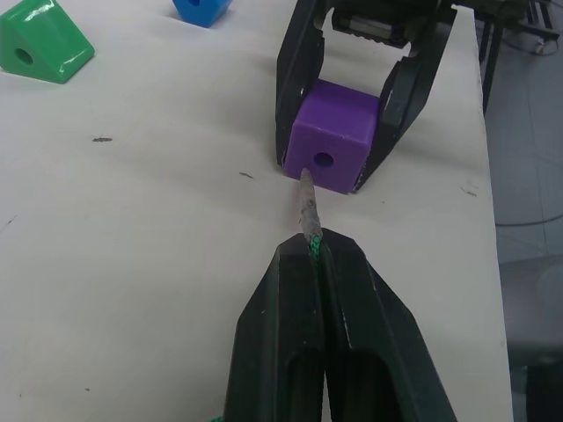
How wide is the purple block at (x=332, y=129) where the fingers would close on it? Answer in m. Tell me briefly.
The purple block at (x=332, y=129) measures 0.029 metres across.
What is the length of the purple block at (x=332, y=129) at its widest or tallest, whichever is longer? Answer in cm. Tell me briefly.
End to end, the purple block at (x=332, y=129) spans about 4.1 centimetres.
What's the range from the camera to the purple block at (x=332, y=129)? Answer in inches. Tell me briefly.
From the lens, the purple block at (x=332, y=129) is about 4.9 inches away.
